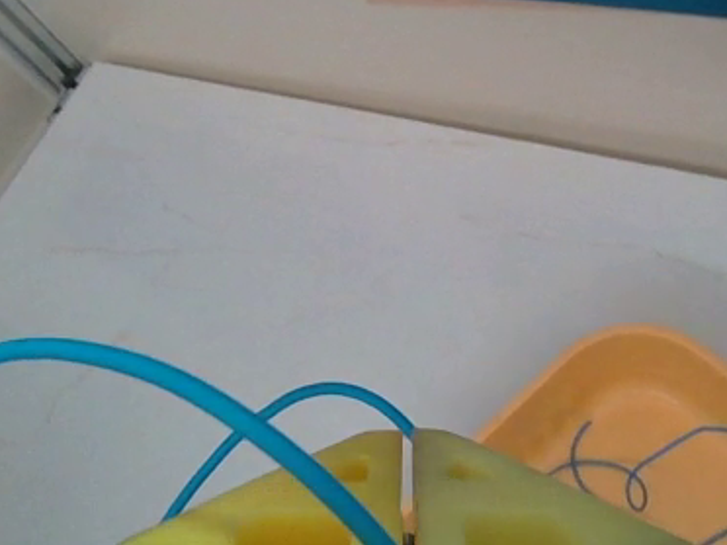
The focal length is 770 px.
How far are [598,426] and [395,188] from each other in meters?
0.216

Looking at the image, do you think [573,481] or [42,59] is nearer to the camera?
[573,481]

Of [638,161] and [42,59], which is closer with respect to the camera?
[638,161]

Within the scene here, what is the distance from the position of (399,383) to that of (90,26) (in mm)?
437

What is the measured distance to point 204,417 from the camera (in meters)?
0.521

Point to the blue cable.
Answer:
(34,350)

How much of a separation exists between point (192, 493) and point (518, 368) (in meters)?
0.212

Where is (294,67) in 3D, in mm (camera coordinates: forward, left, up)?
(592, 54, 161)

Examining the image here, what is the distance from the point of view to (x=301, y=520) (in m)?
0.075

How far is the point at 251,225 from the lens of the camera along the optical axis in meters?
0.577

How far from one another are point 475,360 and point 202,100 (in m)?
0.339

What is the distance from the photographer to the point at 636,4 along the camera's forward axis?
1.255 ft

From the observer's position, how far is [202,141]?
632 millimetres

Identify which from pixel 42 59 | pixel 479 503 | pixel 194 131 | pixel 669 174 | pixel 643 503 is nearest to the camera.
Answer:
pixel 479 503

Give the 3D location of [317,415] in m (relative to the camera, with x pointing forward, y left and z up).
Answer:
(0.494, 0.028, -0.088)

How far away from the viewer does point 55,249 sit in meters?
0.636

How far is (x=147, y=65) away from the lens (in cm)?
69.9

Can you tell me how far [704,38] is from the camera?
0.384 metres
